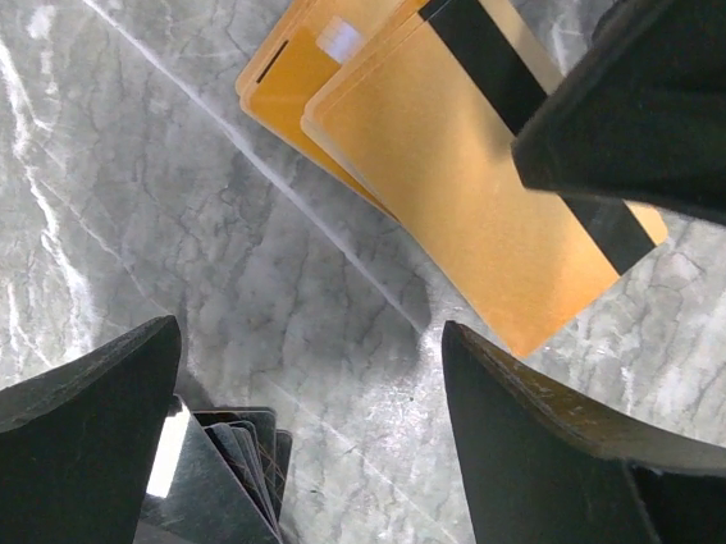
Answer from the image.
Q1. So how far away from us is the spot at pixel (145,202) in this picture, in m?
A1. Around 0.146 meters.

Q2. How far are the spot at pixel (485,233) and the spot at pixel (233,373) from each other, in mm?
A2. It's about 81 millimeters.

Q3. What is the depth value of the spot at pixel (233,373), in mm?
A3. The spot at pixel (233,373) sits about 160 millimeters away.

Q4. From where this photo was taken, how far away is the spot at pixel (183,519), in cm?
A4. Roughly 15.8 centimeters from the viewpoint.

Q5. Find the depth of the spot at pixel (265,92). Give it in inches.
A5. 5.2 inches or so.

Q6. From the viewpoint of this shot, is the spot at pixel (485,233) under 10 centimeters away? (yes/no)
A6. no

